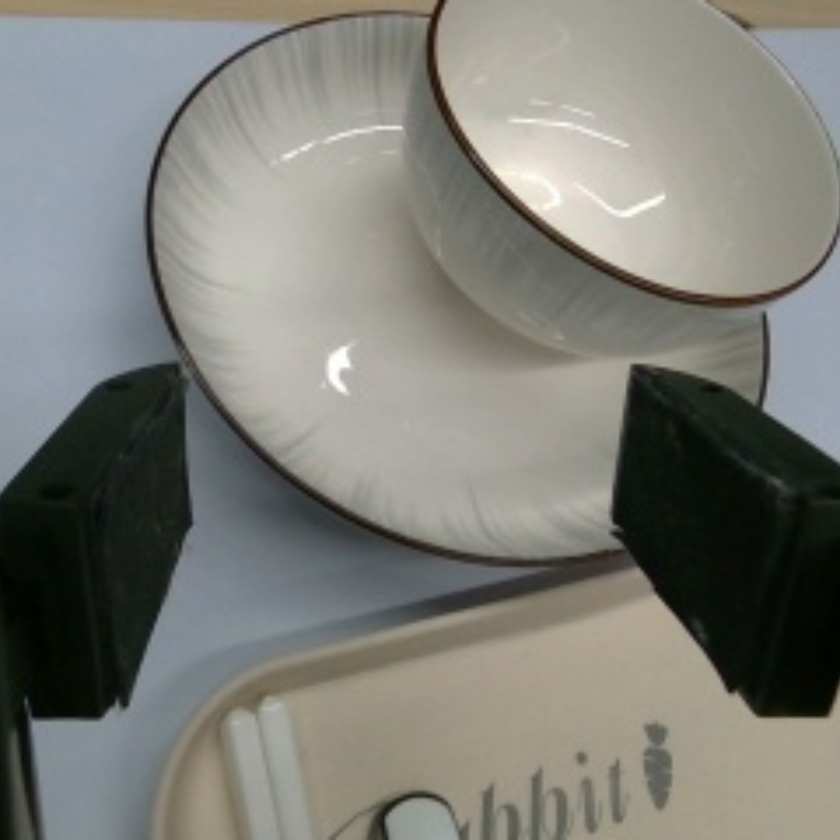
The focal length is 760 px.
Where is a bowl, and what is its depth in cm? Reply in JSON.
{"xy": [624, 180], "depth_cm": 23.4}
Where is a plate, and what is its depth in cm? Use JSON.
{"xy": [442, 428], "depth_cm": 21.6}
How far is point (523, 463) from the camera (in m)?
0.215
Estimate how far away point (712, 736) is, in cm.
20.2
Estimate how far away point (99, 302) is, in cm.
21.2
